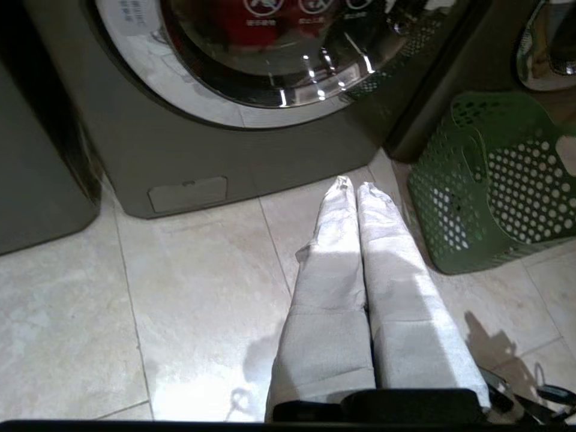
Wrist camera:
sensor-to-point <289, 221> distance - 1.03 meters
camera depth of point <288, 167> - 0.95 meters
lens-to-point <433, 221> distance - 0.99 meters
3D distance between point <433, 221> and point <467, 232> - 0.14 meters
